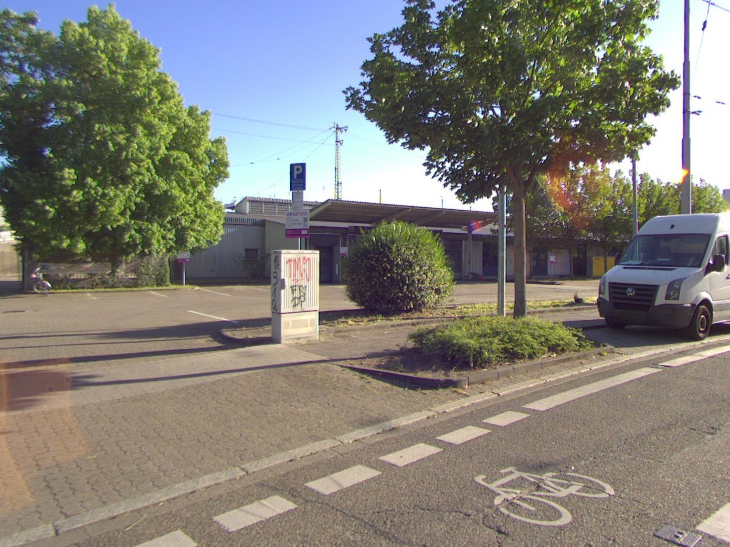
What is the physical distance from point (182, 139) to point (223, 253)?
34.4 ft

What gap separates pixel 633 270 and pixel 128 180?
22.4 meters

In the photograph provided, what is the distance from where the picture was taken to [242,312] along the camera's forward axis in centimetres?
1395

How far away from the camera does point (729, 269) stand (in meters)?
10.5

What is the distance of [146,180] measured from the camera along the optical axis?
2593 cm

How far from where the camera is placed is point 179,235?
28.0 m

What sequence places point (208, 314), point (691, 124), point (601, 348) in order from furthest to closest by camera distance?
point (691, 124), point (208, 314), point (601, 348)

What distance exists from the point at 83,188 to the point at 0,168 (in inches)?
237

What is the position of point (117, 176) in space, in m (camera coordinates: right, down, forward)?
(-12.83, -4.86, 27.48)

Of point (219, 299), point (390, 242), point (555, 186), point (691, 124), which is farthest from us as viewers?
point (555, 186)

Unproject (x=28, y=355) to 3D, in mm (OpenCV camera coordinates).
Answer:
(-4845, 1131, 7758)

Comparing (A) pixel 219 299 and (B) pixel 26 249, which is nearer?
(A) pixel 219 299

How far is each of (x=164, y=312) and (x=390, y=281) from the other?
690 cm

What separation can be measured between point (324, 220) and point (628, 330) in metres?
27.6

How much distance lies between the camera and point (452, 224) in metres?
42.6

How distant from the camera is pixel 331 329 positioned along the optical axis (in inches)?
377

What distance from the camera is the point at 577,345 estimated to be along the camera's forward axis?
840 cm

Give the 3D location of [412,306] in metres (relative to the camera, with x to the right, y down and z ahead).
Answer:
(1.10, 0.72, 11.94)

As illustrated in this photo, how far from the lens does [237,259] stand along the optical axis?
38750 millimetres

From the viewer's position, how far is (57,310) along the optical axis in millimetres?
15645

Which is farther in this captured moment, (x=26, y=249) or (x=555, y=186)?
(x=555, y=186)

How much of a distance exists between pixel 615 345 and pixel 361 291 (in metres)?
5.41

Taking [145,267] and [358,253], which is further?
[145,267]
